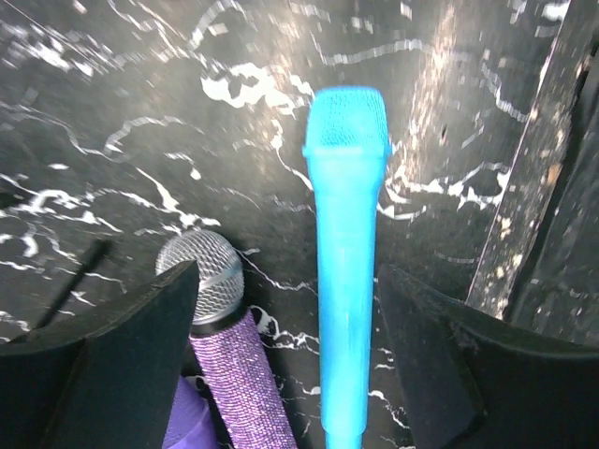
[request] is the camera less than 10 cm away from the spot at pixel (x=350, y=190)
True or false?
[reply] False.
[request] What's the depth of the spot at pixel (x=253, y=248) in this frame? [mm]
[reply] 249 mm.
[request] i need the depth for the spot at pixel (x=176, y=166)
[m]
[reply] 0.243 m.
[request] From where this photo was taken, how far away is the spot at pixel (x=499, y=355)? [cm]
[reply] 6.4 cm.
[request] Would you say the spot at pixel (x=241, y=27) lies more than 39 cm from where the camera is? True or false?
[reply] False.
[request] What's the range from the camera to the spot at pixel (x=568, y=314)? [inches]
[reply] 9.7 in.
